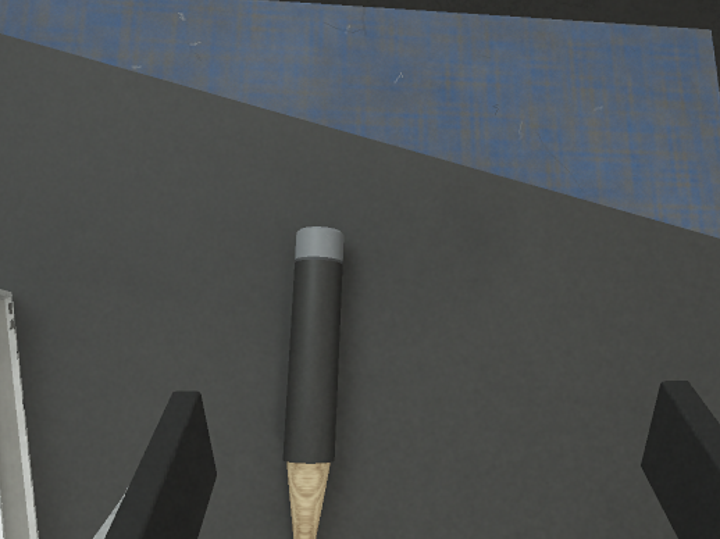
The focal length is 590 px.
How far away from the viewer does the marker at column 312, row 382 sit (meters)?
~0.187 m.

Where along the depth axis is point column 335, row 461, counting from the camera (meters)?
~0.199 m.

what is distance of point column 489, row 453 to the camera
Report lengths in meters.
~0.203 m.

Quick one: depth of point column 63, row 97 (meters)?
~0.215 m.

